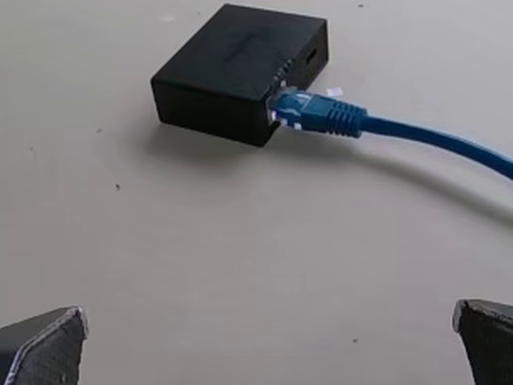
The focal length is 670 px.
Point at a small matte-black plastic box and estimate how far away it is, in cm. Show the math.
Location: (214, 88)
Edge pixels: (176, 54), (308, 87)
Apparent span = sqrt((308 - 176)^2 + (87 - 54)^2) = 136 px
Real span ≈ 5.0 cm
Depth = focal length * real span / apparent span = 670 * 5.0 / 136 = 24.6 cm
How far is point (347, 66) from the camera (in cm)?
24.7
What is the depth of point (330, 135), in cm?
22.3
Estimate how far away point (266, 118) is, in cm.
22.4
